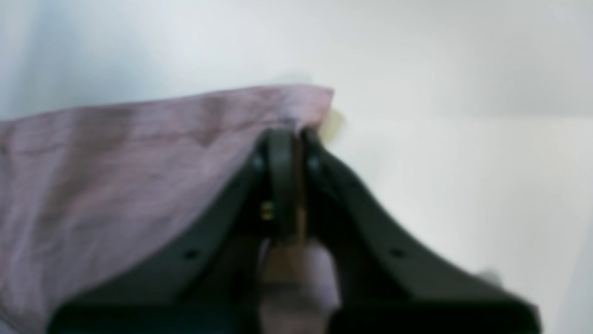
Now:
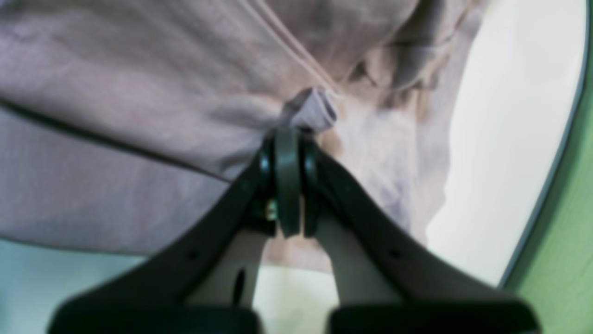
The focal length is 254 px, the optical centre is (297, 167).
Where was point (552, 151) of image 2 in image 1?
out of view
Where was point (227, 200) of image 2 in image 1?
on the gripper
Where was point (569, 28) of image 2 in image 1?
out of view
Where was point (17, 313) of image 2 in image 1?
out of view
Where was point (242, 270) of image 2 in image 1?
on the gripper
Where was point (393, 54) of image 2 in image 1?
out of view
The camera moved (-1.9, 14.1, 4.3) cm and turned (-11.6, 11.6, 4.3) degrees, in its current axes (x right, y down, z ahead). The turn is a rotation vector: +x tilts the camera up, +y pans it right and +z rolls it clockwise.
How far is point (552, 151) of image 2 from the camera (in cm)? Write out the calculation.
Match in image 1: out of view, so can't triangulate
Estimated depth ~ 15.9 cm
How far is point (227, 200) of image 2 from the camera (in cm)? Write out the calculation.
Match in image 1: it moves with the camera, so can't triangulate
Estimated depth ~ 7.6 cm
